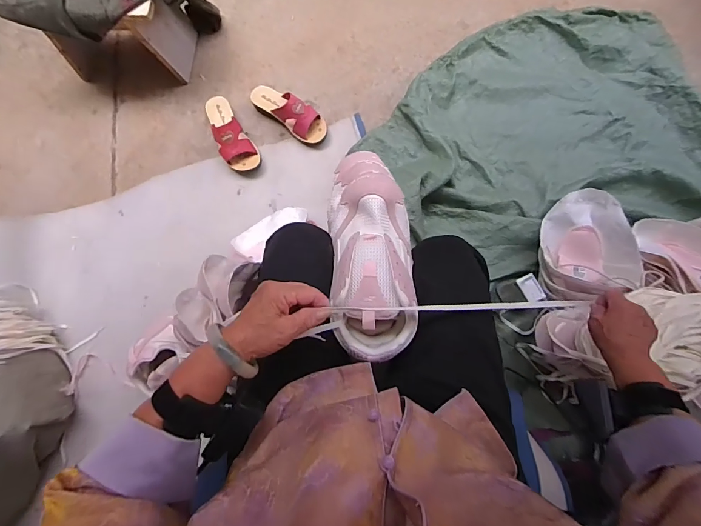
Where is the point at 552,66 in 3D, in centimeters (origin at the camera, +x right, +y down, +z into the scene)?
(55.7, -54.2, 100.3)

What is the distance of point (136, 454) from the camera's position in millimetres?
310

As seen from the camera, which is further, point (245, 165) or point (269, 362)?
point (245, 165)

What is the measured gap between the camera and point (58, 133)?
3.255 feet

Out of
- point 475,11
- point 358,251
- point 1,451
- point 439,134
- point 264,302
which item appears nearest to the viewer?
point 264,302

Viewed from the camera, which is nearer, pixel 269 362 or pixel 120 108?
pixel 269 362

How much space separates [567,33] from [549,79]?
141 millimetres

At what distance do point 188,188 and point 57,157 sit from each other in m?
0.389

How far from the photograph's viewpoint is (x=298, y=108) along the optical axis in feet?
3.018

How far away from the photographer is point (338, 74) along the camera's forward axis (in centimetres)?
102.5

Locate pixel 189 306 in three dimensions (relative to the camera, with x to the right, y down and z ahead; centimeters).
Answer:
(-26.1, 7.1, 59.2)

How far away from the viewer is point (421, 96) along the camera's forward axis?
3.136 feet

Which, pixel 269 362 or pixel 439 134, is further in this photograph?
pixel 439 134

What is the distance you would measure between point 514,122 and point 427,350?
744mm

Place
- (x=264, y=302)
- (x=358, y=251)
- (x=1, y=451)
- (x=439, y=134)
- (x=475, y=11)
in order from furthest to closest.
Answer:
(x=475, y=11) → (x=439, y=134) → (x=1, y=451) → (x=358, y=251) → (x=264, y=302)

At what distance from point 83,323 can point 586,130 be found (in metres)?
1.384

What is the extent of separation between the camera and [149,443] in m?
0.315

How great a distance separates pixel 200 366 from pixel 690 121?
4.191ft

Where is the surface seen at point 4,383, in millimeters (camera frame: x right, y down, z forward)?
(-681, 238, 718)

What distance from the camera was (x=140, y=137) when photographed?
3.250 ft

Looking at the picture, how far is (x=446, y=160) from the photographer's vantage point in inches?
35.01

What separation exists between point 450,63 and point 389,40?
0.611 feet

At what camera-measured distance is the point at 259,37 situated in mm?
1048
